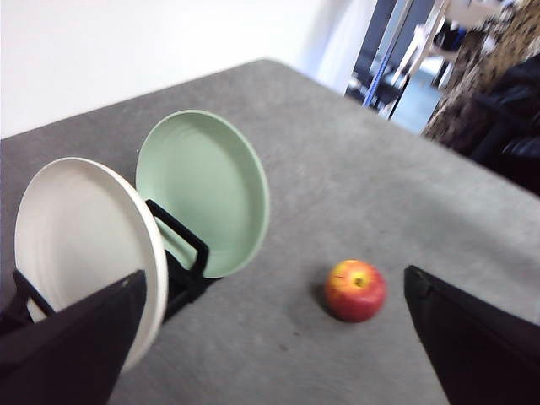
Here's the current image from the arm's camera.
The apple @ (355, 287) lies to the gripper's right.
The green plate @ (199, 169) lies to the gripper's left.
Looking down the gripper's axis, the fingertips are behind the apple @ (355, 287) by twenty-nine centimetres.
